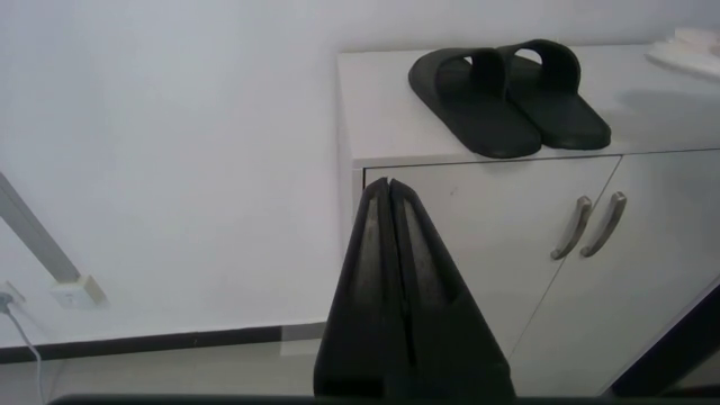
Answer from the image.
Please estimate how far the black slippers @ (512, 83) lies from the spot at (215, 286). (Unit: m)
0.667 m

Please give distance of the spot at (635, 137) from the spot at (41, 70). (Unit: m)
0.675 m

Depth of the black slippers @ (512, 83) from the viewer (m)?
0.345 m

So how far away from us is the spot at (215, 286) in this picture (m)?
0.756 m

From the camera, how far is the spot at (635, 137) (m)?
0.305 m

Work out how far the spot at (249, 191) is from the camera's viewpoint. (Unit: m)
0.614 m

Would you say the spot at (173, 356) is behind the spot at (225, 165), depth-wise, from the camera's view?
Yes

